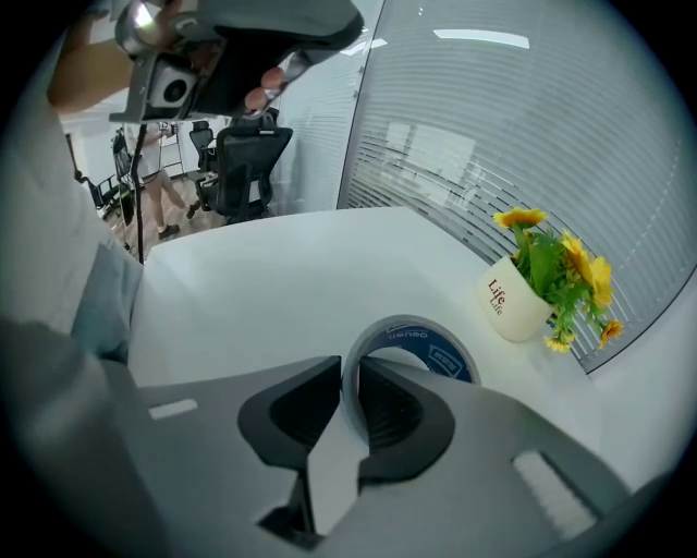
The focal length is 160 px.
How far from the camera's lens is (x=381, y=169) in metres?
0.54

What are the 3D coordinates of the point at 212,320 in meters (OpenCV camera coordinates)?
(-0.136, 0.045, 0.133)

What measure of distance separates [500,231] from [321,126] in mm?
925

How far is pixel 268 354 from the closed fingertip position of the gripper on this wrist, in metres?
0.07

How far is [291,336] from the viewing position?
144 millimetres

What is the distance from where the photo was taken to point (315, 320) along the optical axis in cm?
16.0

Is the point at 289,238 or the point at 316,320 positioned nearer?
the point at 316,320

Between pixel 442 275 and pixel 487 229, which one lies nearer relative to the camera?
pixel 442 275

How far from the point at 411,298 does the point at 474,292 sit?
5.29 inches

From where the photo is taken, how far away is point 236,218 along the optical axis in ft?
3.59

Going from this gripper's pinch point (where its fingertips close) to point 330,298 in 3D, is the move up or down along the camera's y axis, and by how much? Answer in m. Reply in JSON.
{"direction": "up", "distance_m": 0.028}

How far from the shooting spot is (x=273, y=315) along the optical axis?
0.505ft

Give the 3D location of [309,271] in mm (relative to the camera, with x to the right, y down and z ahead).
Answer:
(-51, -5, 205)

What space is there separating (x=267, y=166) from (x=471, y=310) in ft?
4.50

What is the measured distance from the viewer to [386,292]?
0.20 meters

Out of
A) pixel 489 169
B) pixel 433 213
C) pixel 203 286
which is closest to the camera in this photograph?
pixel 203 286

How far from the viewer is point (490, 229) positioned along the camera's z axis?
1.071ft

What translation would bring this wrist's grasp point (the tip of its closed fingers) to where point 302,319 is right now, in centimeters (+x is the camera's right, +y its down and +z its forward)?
(-4.1, -0.9, 5.1)

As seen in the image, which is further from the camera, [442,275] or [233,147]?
[233,147]

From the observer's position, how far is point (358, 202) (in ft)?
2.27

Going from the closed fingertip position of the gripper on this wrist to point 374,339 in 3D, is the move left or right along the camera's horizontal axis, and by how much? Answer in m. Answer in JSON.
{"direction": "right", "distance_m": 0.024}

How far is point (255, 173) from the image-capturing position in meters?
0.95

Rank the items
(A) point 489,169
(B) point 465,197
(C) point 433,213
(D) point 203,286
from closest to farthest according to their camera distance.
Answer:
(D) point 203,286, (A) point 489,169, (B) point 465,197, (C) point 433,213

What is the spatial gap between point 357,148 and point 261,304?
722mm

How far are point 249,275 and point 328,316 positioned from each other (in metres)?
0.11

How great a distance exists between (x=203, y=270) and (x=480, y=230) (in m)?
0.56

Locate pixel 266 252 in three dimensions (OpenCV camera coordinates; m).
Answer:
(-0.117, -0.033, 0.214)
